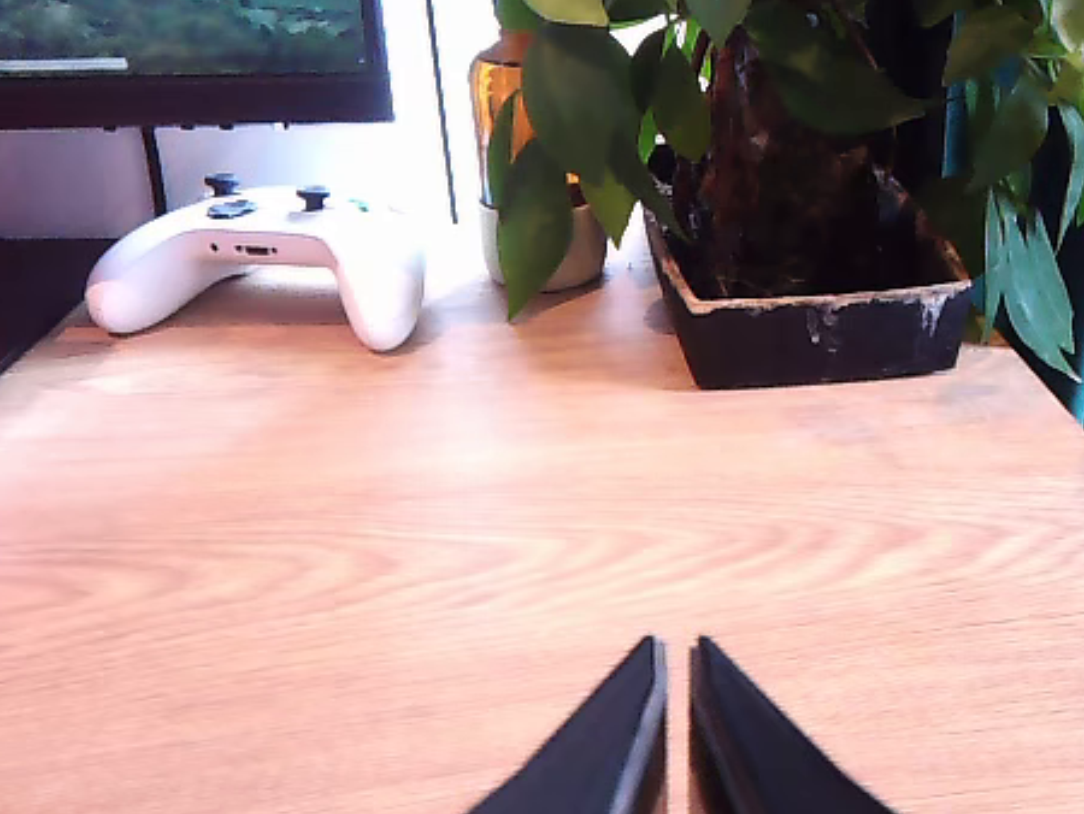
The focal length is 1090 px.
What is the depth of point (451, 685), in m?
0.32
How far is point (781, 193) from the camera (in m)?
0.50
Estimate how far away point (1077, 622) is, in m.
0.34
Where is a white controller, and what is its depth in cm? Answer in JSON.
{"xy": [239, 229], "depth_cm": 50.9}
